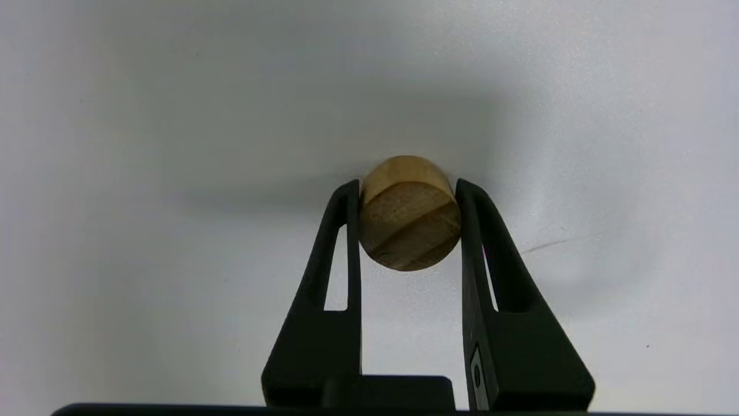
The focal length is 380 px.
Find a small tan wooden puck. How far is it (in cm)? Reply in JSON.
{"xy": [410, 219], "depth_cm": 10.9}
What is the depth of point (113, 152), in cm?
12.4
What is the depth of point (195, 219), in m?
0.136
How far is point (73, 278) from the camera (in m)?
0.148
